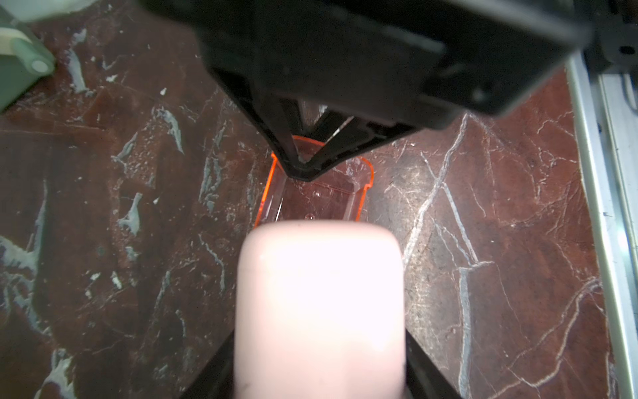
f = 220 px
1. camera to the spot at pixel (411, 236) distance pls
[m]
The spot at pixel (411, 236) is at a depth of 0.147 m.
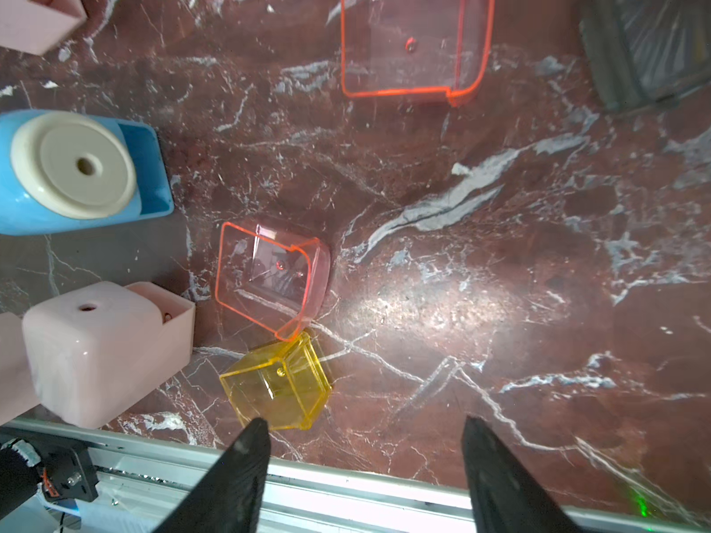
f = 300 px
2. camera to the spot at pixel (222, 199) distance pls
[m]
The spot at pixel (222, 199) is at a depth of 0.206 m.
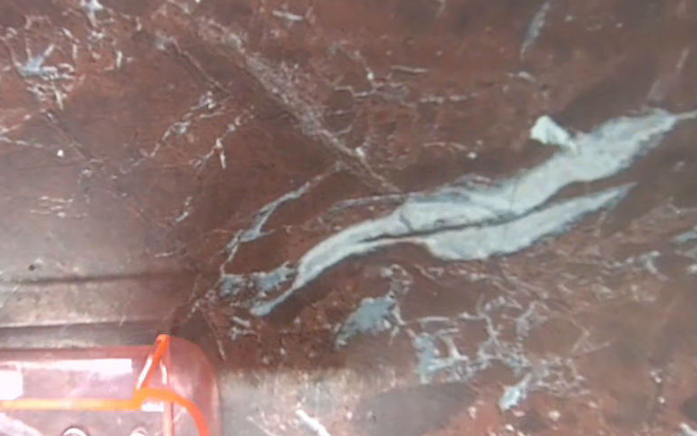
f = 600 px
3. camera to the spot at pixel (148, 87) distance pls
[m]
The spot at pixel (148, 87) is at a depth of 0.128 m.
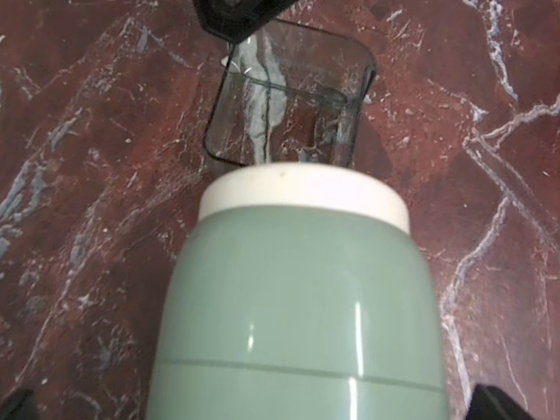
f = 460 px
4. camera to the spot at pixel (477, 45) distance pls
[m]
The spot at pixel (477, 45) is at a depth of 0.210 m.
